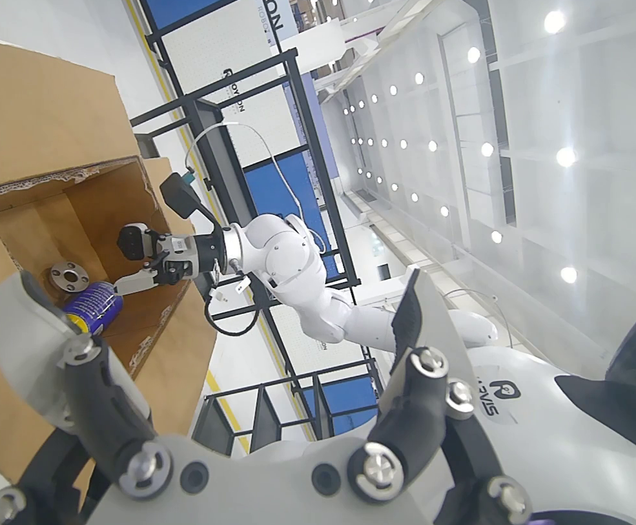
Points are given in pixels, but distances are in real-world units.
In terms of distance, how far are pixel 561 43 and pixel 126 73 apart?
456.2 centimetres

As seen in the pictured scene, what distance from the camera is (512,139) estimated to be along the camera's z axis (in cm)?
461.6

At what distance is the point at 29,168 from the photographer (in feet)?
0.77

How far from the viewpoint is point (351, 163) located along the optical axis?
6741 millimetres

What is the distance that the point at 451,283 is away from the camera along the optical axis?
6135mm

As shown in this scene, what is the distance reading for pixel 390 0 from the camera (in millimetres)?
4614

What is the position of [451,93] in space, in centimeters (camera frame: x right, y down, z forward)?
(203.3, -257.1, 498.9)

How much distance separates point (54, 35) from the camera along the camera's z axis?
134.7 centimetres

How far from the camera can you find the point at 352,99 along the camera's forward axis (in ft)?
20.75

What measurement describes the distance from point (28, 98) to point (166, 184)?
0.522 feet

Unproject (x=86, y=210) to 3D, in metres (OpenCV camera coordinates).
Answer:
(-0.398, -0.090, 0.470)

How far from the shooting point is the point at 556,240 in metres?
4.67

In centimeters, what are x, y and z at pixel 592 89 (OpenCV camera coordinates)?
(299.8, -188.2, 360.8)

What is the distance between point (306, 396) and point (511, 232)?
396.2 centimetres

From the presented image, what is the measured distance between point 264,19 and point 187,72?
828 millimetres

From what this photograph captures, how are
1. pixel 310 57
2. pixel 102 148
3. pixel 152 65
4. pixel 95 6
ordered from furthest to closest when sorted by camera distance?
pixel 310 57, pixel 152 65, pixel 95 6, pixel 102 148

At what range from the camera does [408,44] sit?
17.169 ft

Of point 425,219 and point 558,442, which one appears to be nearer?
point 558,442

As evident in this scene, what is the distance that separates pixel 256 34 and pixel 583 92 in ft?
11.99

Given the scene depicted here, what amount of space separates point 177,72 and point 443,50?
4076 mm

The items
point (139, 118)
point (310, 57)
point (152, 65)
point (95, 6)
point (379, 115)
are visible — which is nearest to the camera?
point (139, 118)

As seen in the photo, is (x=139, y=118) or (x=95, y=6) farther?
(x=95, y=6)

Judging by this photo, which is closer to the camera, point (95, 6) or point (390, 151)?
point (95, 6)
